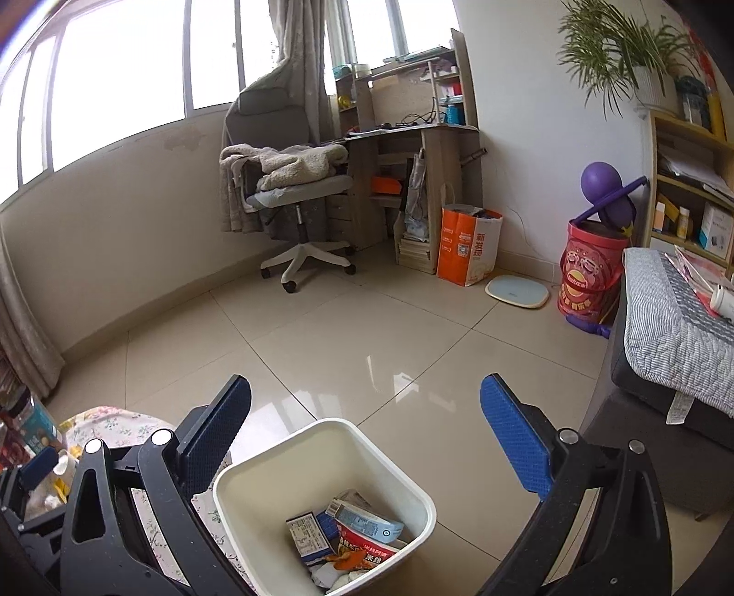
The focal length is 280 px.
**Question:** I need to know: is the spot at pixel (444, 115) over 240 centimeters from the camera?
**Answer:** Nope

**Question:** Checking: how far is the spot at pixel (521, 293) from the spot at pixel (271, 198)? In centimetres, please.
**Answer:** About 113.9 centimeters

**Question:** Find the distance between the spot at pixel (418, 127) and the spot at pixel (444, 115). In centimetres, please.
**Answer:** About 31.5 centimeters

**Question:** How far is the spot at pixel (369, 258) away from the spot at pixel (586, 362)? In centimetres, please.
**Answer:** About 125.0 centimeters

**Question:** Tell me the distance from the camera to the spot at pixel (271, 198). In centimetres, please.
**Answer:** About 111.3 centimeters

